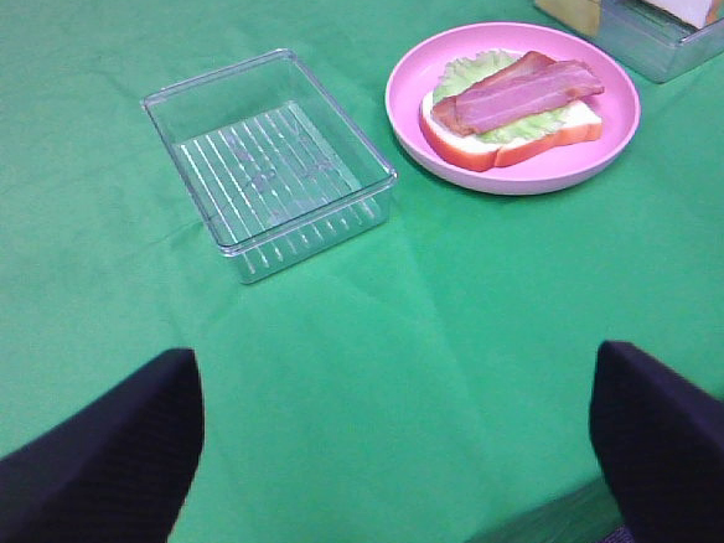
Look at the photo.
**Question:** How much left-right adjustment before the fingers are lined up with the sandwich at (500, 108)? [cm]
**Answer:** right: 9.3

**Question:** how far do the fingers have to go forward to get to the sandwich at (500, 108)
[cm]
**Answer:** 40.3

